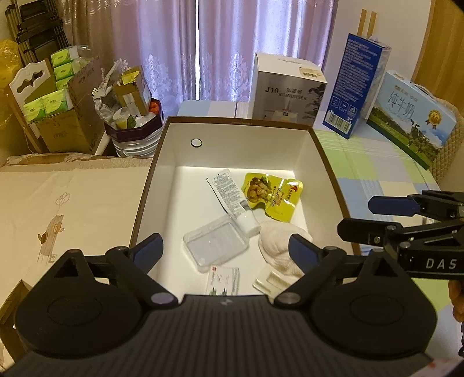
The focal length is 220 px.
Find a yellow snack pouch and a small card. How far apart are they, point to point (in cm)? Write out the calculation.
Yellow snack pouch: at (273, 194), depth: about 36.5 cm
Small card: at (225, 280), depth: about 25.9 cm
Offset in the image plane: about 13.3 cm
Depth offset = 36.5 - 25.9 = 10.6 cm
Distance = sqrt(offset in the image plane^2 + depth offset^2) = sqrt(13.3^2 + 10.6^2) = 17.0 cm
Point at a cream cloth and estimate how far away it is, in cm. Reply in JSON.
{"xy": [278, 249], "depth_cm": 27.2}
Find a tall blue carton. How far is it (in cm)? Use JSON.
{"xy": [352, 87], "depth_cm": 42.8}
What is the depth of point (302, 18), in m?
0.96
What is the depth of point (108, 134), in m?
0.92
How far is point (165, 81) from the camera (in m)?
1.35
